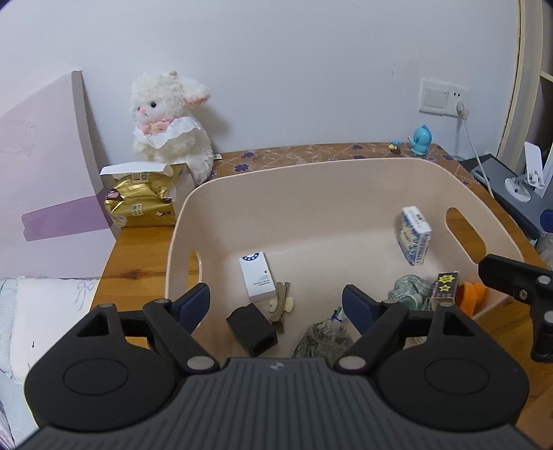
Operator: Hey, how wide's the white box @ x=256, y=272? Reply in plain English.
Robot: Roughly 0.030m.
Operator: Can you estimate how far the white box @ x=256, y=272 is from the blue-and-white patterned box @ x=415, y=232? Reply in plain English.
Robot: 0.187m or so.
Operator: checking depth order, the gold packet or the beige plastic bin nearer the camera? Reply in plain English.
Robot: The beige plastic bin is in front.
